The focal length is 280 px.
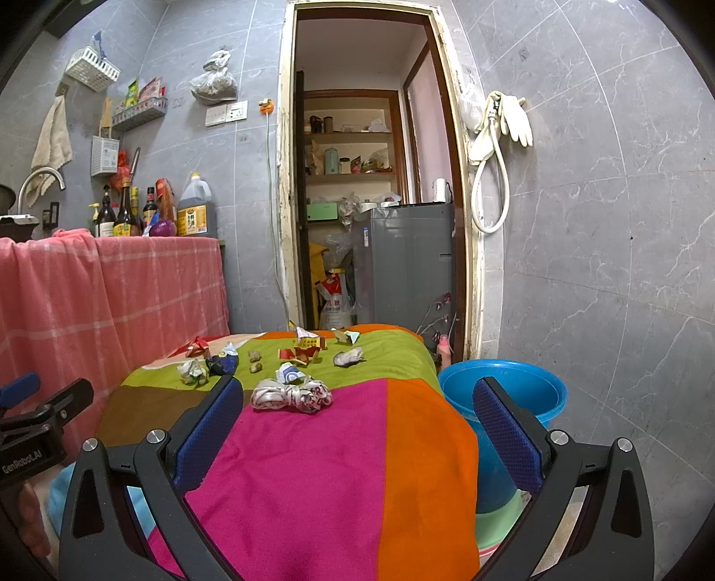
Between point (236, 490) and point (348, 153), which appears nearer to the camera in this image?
point (236, 490)

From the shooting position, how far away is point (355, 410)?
28.1 centimetres

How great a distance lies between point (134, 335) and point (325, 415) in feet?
1.254

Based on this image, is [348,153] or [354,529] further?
[348,153]

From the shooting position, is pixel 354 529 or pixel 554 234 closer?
pixel 354 529

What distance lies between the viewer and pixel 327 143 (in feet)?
6.802

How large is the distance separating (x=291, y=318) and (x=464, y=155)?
36.42 inches

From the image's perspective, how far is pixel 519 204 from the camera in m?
0.824

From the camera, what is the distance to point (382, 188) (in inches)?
86.44

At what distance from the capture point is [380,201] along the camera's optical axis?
2181mm

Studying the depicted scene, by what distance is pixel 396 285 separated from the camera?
4.458ft

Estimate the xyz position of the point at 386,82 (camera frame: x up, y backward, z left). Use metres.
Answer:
(1.905, -1.865, -0.276)

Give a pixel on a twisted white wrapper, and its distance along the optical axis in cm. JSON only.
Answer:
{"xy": [291, 397], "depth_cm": 28.9}

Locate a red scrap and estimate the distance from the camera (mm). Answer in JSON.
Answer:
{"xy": [197, 347], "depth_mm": 432}

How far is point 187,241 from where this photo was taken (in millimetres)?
591

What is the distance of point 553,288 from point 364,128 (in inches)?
80.65

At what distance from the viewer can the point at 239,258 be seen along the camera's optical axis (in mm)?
894

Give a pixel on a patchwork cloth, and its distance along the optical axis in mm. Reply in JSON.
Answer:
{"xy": [340, 469], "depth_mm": 205}

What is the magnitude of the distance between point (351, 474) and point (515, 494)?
0.525 meters

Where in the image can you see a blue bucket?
(514, 398)

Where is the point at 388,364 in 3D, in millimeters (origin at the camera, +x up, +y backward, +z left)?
(-94, -380, -47)
